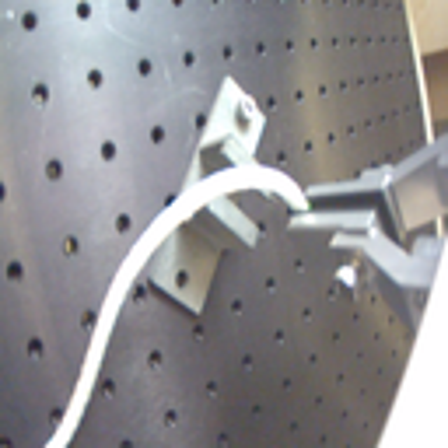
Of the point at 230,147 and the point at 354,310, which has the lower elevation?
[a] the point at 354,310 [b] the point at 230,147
a
